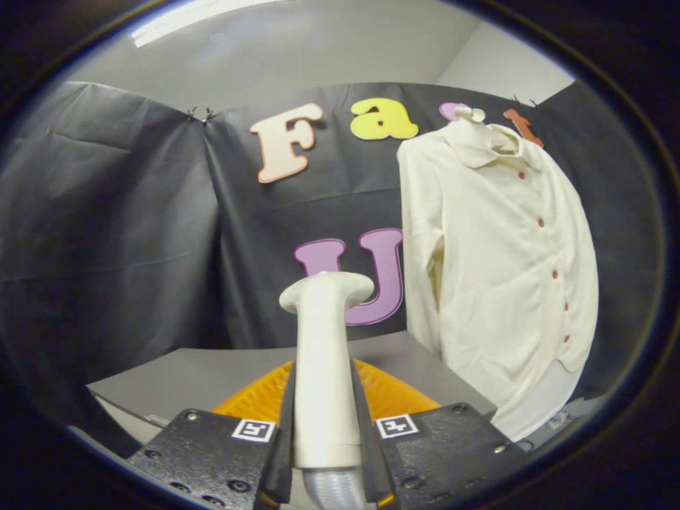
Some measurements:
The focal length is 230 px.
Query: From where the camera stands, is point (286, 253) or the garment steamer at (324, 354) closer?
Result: The garment steamer at (324, 354)
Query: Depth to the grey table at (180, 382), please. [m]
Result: 0.23 m
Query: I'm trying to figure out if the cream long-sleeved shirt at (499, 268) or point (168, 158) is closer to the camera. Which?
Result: The cream long-sleeved shirt at (499, 268)
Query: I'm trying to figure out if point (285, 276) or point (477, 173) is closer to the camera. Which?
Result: Point (477, 173)
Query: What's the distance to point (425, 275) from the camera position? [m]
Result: 0.28 m
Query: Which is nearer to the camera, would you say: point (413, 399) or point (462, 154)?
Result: Point (413, 399)
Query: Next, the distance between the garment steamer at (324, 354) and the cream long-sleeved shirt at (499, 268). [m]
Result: 0.28 m
